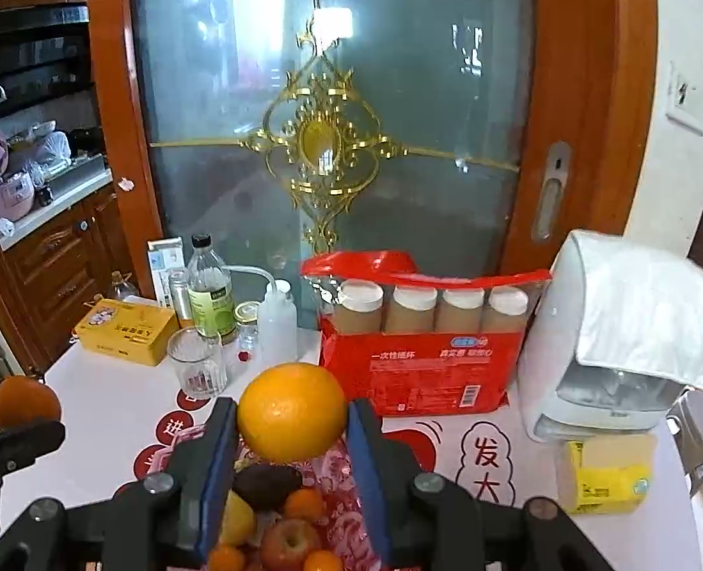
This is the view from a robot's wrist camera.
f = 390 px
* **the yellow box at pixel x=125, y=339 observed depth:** 56.8 cm.
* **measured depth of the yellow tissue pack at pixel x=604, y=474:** 39.4 cm.
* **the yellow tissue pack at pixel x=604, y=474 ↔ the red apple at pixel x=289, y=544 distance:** 40.8 cm.
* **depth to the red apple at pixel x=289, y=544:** 32.2 cm.
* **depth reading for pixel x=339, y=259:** 46.9 cm.
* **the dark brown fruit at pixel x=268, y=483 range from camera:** 39.1 cm.
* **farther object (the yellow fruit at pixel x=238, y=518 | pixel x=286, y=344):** Pixel x=286, y=344.
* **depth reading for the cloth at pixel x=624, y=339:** 36.1 cm.
